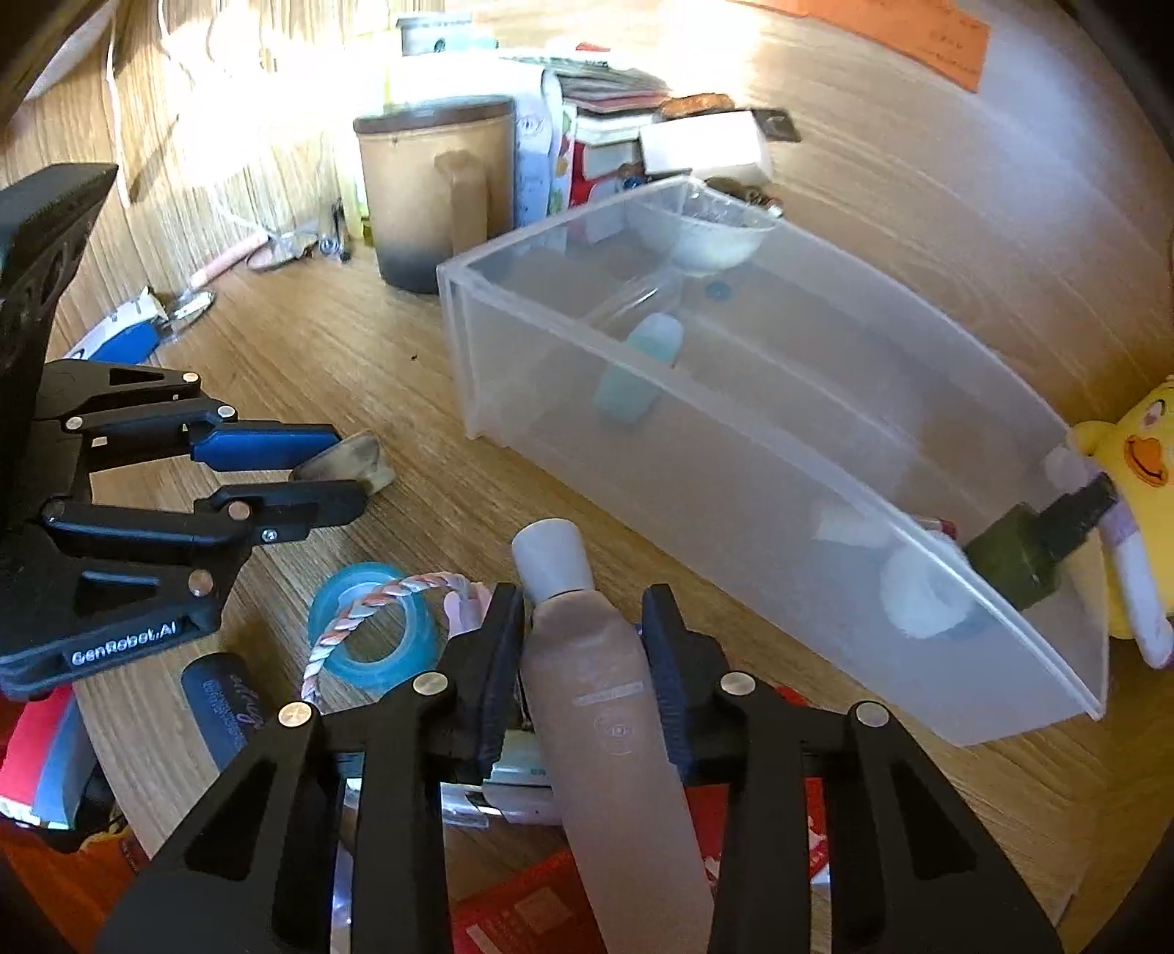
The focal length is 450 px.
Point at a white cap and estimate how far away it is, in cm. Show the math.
Pixel: (552, 564)
Edge pixels: (539, 521), (561, 594)
Size in the image = √((561 − 539)² + (594 − 521)²) = 76 px
Real size ≈ 2.2 cm
Distance = focal length × real size / size in the image = 450 × 2.2 / 76 = 13.0 cm
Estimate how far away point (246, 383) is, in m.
0.196
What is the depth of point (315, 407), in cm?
18.8
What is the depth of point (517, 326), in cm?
11.8
